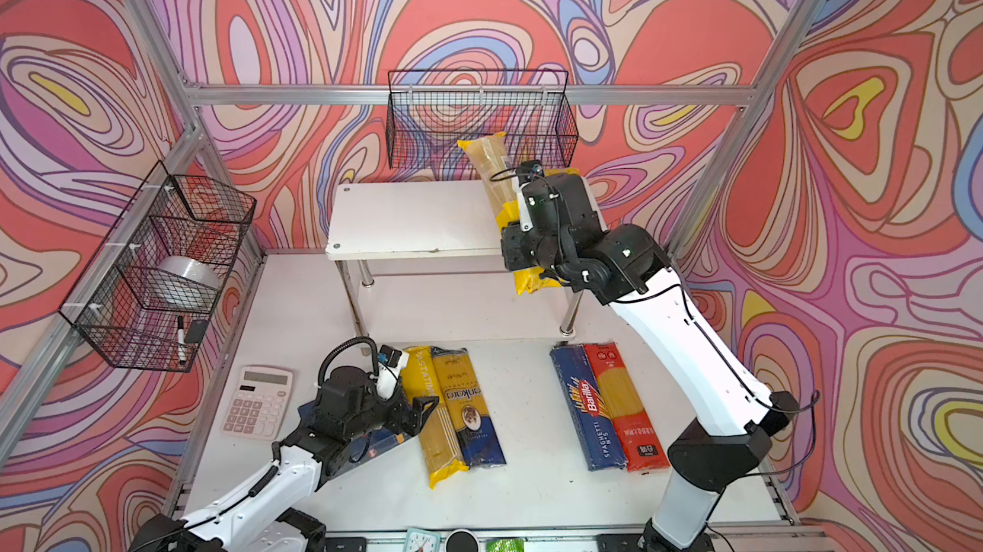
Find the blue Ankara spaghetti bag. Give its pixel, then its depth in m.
(478, 445), 0.861 m
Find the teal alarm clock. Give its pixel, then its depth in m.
(420, 546), 0.743 m
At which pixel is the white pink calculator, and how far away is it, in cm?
(257, 410), 90.4 cm
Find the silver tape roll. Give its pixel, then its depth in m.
(180, 266), 0.752 m
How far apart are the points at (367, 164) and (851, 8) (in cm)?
95.3
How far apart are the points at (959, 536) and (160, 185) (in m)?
1.330
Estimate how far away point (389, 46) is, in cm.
87.5
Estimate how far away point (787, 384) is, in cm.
86.0
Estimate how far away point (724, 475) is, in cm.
46.4
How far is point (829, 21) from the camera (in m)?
0.777
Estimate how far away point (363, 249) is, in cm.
75.2
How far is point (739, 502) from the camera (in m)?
0.828
